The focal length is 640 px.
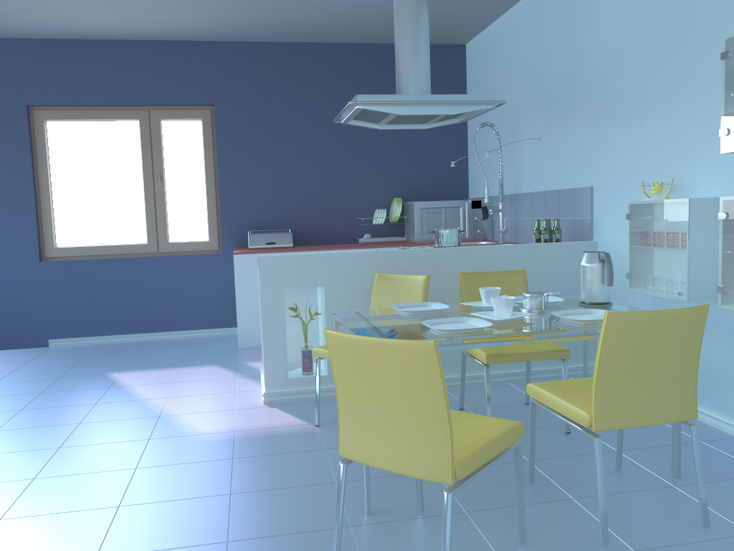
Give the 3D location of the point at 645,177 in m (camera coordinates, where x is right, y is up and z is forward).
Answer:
(1.43, 0.50, 3.26)

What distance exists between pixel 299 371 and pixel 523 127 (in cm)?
246

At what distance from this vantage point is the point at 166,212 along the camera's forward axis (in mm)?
5434

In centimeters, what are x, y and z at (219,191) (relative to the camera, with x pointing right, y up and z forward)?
(-126, 72, 545)

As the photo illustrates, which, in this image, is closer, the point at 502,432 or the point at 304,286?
the point at 502,432

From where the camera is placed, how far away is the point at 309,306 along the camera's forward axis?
3.82m

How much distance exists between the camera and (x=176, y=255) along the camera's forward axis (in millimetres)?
5447

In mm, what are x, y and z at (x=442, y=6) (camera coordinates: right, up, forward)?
(553, 1968, 4648)

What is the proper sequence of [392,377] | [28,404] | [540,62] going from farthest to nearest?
[540,62] > [28,404] > [392,377]

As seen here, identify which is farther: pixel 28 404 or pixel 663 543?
pixel 28 404

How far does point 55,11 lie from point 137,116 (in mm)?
1040

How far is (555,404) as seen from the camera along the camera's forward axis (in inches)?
82.6

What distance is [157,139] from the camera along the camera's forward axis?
5.36 metres

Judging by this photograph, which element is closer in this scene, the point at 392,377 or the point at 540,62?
the point at 392,377

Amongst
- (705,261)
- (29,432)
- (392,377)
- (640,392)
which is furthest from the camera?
(29,432)

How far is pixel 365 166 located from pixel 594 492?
3923mm

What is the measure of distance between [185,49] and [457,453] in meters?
4.68

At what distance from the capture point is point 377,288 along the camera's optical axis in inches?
129

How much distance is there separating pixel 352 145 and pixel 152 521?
13.3 feet

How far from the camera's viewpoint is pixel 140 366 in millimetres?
4446

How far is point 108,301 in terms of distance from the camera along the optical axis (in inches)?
211

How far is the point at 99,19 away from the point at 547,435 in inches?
166

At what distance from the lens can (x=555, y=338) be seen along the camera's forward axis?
219 centimetres
